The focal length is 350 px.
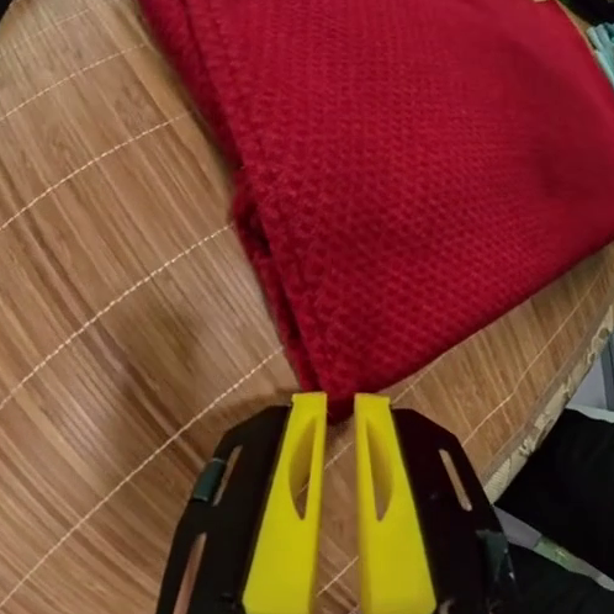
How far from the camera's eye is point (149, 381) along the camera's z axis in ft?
0.478

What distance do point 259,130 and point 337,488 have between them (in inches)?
7.26

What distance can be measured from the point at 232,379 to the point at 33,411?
0.095m

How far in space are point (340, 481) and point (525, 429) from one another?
0.173 metres

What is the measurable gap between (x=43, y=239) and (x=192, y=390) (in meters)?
0.100

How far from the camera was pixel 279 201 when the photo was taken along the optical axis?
15.2cm

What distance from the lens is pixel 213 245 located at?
16.4 cm

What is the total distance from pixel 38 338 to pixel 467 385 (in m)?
0.244

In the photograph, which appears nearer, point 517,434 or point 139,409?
point 139,409

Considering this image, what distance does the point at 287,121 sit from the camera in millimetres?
156

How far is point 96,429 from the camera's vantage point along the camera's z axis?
134 millimetres

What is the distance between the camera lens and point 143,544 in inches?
5.19

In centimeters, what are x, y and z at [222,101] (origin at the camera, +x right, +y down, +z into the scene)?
(-3.9, -9.8, 15.1)

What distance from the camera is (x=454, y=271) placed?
0.174m

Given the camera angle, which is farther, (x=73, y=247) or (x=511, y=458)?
(x=511, y=458)

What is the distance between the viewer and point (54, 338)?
132 mm

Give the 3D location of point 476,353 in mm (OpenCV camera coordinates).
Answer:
(114, 27, 217)

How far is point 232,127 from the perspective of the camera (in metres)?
0.150

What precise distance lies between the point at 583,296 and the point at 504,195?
0.594 feet

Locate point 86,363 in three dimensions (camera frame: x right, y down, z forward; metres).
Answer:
(-0.097, 0.019, 0.136)

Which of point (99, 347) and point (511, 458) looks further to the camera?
point (511, 458)
